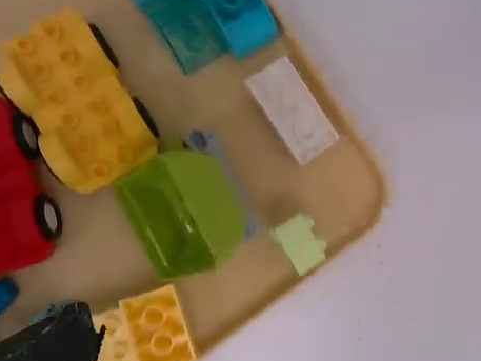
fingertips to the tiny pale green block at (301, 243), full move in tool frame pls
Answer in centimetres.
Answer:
Go 0.6 centimetres right, 7.2 centimetres down and 13.6 centimetres forward.
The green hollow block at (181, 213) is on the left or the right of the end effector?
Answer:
Pretty sure it's left.
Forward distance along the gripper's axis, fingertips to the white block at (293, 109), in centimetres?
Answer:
Approximately 19.1 centimetres.
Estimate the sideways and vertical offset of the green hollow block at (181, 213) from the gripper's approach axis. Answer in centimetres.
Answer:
The in-plane displacement from the gripper axis to the green hollow block at (181, 213) amounts to 5.7 centimetres left and 3.8 centimetres down.
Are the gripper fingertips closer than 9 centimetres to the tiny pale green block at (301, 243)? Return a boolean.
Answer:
False
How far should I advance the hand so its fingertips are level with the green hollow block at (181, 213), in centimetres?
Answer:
11.4 centimetres or so.
